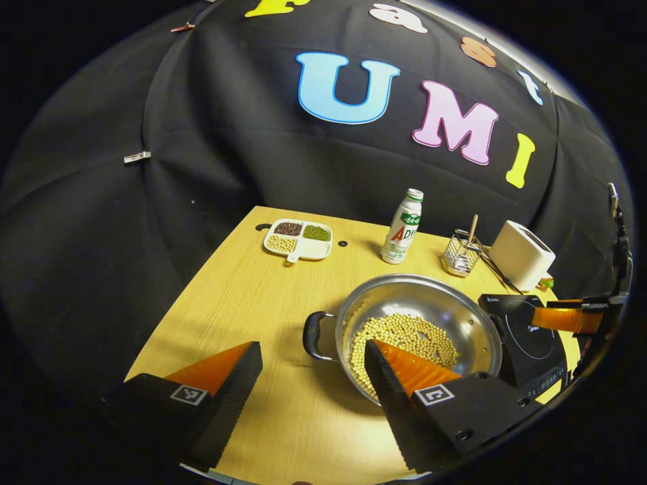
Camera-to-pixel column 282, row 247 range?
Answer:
0.483m
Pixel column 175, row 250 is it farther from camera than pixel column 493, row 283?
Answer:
yes
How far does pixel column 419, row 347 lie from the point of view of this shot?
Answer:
0.298m
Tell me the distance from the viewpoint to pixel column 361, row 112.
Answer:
0.558m
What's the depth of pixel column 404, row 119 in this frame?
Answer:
0.572m
